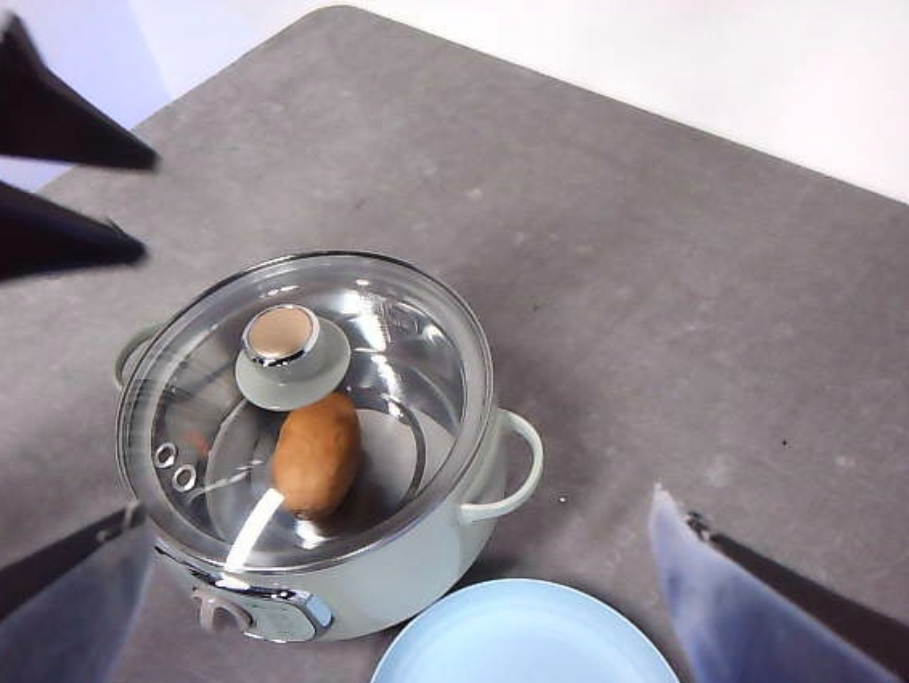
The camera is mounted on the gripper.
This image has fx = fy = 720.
Keeping the lid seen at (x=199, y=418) where it is, which way must the plate seen at (x=550, y=678) be moved to reach it, right or left?
A: right
B: left
=> B
Is the claw currently positioned left of the potato?
A: Yes
B: No
=> B
For moving the potato to the plate seen at (x=550, y=678), state the direction in the image: up or down.
A: up
B: down
=> B
Taking the plate seen at (x=550, y=678) as the starting point, is the lid up or down in the frame?
A: down
B: up
=> B
